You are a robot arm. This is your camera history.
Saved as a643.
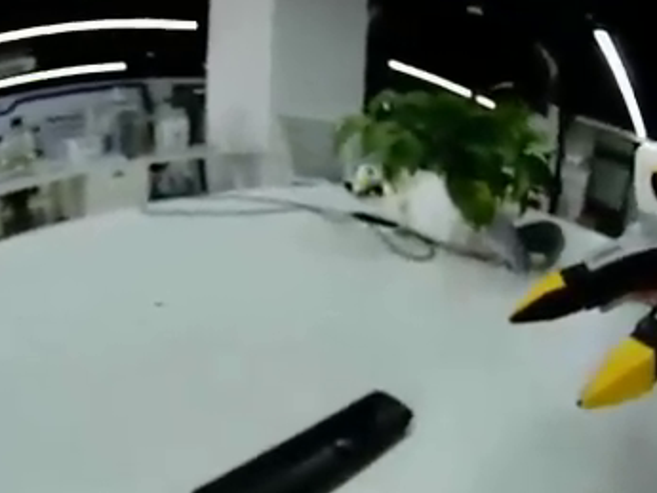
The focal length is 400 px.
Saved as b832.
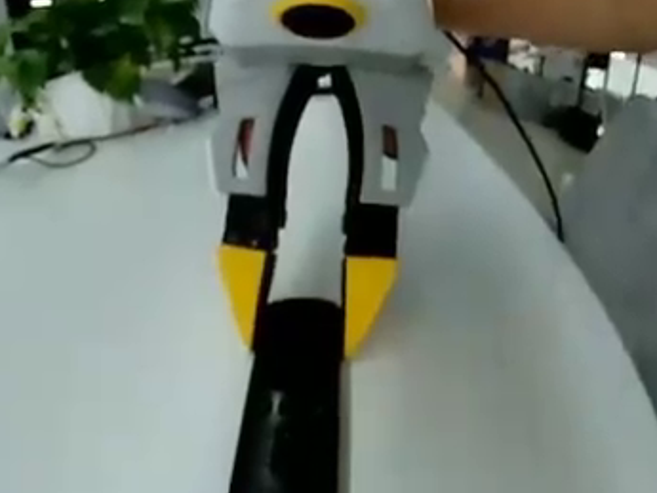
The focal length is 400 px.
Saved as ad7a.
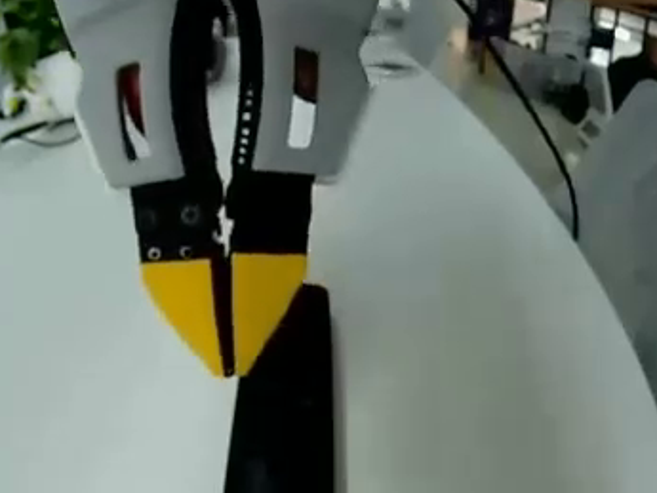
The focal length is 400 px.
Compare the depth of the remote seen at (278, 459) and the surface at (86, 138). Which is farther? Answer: remote seen at (278, 459)
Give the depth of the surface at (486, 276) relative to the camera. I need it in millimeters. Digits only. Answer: 233
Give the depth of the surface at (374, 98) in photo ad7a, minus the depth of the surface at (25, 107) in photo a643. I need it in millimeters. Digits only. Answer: -2619
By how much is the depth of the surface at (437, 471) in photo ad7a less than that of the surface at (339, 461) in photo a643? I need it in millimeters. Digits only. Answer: 72
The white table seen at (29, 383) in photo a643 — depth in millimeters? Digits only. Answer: 251
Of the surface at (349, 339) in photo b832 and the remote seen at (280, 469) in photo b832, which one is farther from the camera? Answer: surface at (349, 339) in photo b832
